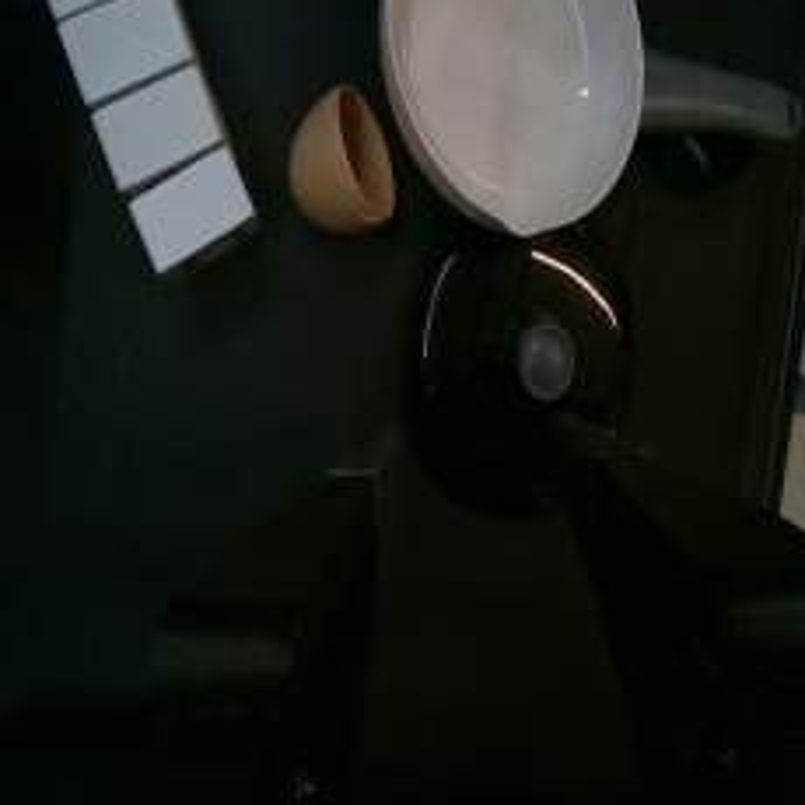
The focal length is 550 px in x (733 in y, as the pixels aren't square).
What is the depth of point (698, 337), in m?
0.279
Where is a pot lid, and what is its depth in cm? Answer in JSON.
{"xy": [530, 362], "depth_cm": 22.4}
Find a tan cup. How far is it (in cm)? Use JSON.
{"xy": [334, 159], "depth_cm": 18.6}
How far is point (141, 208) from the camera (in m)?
0.172
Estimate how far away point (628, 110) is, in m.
0.220
